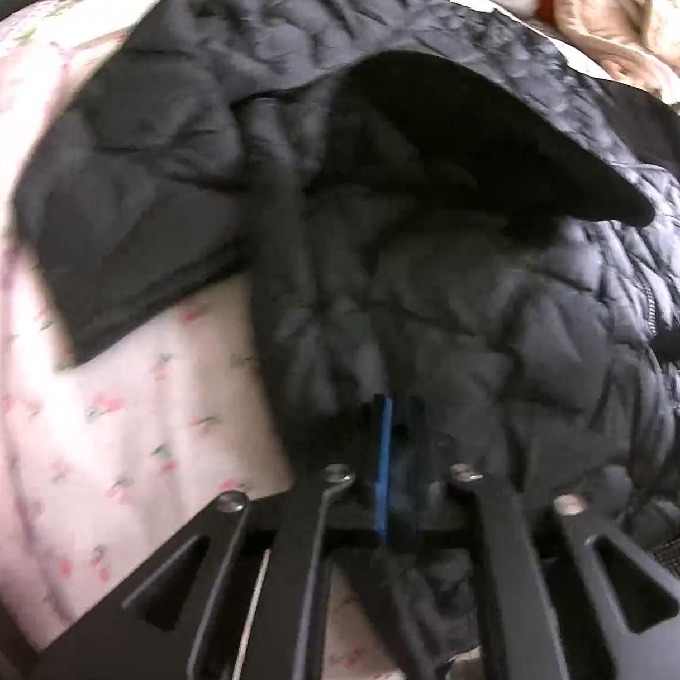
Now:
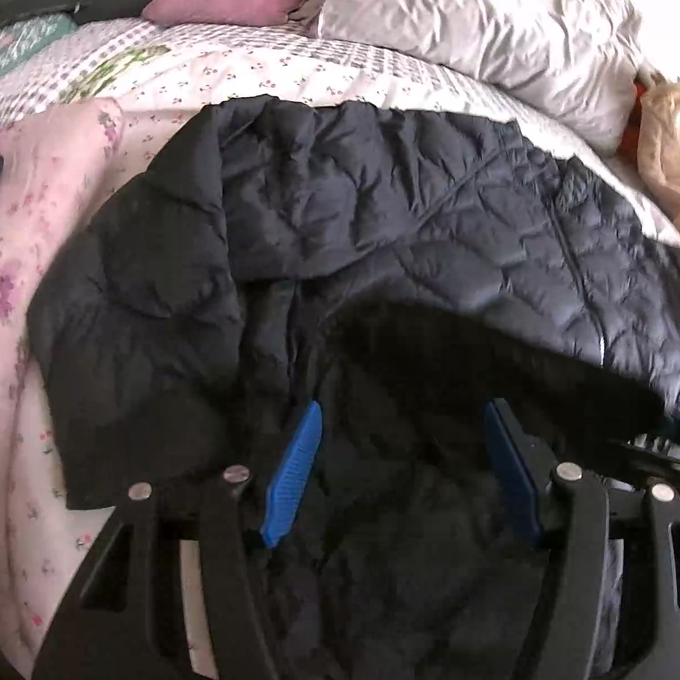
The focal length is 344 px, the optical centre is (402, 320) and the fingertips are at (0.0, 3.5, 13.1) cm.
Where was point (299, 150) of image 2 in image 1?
[249, 14]
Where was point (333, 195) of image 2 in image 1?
[289, 38]
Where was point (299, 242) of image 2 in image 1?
[269, 68]
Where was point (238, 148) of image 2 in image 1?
[196, 24]
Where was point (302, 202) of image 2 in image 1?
[264, 43]
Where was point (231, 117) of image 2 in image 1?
out of view
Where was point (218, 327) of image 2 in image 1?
[214, 131]
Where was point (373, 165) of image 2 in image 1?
[317, 17]
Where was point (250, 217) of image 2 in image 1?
[220, 58]
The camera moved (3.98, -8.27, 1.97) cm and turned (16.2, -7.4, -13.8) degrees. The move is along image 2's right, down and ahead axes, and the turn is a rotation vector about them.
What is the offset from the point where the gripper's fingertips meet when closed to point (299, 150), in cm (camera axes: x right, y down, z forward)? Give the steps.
Match in image 1: (249, 14)
Lens distortion: too large to triangulate
Depth ≈ 23.8 cm
Right of the camera ≈ -8.1 cm
Down from the camera ≈ -13.3 cm
Offset = (right, down, depth) - fingertips = (-8.1, -13.3, 23.8) - (0.0, 3.5, 13.1) = (-8.1, -16.8, 10.7) cm
Is that point where the fingertips would close? no
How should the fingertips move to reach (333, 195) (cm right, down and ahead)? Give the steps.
Match in image 1: (289, 38)
Lens distortion: too large to triangulate
Depth ≈ 24.4 cm
Right of the camera ≈ -5.2 cm
Down from the camera ≈ -9.4 cm
Offset = (right, down, depth) - fingertips = (-5.2, -9.4, 24.4) - (0.0, 3.5, 13.1) = (-5.2, -12.9, 11.3) cm
Is that point where the fingertips would close? no
